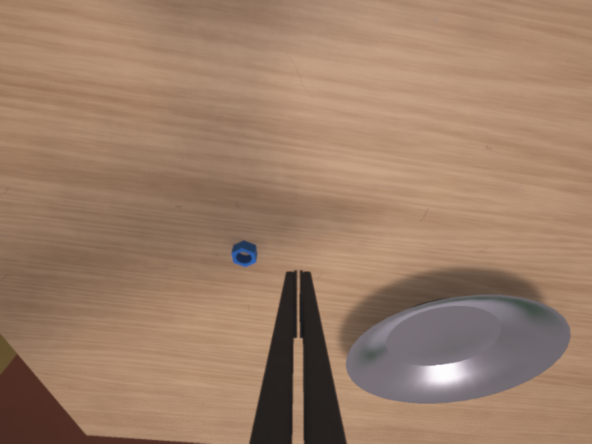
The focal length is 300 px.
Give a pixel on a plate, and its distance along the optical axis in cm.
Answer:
(458, 349), 22.2 cm

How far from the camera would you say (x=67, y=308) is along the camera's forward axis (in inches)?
8.15

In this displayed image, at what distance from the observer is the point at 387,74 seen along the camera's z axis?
0.367 ft

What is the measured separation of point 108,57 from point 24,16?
0.028 m

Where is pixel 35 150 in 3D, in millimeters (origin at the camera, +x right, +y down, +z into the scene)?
(-118, -32, 134)

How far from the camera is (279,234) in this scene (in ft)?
0.530

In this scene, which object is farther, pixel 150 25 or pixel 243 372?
pixel 243 372

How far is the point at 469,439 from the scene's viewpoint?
0.352m

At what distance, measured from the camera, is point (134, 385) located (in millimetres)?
280

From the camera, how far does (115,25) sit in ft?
0.341

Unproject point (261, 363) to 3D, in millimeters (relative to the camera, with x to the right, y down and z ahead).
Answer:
(-29, 120, 250)

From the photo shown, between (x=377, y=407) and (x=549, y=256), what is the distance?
0.223 m

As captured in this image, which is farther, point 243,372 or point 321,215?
point 243,372

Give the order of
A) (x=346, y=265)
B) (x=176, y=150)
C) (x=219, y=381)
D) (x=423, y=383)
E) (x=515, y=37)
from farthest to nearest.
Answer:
1. (x=219, y=381)
2. (x=423, y=383)
3. (x=346, y=265)
4. (x=176, y=150)
5. (x=515, y=37)

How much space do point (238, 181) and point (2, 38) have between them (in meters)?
0.098

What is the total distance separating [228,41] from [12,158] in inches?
4.57

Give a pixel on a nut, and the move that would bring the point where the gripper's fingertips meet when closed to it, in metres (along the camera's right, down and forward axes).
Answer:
[242, 257], offset (-0.032, -0.006, 0.045)

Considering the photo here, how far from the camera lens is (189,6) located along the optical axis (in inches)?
3.95

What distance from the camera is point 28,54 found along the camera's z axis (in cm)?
11.0
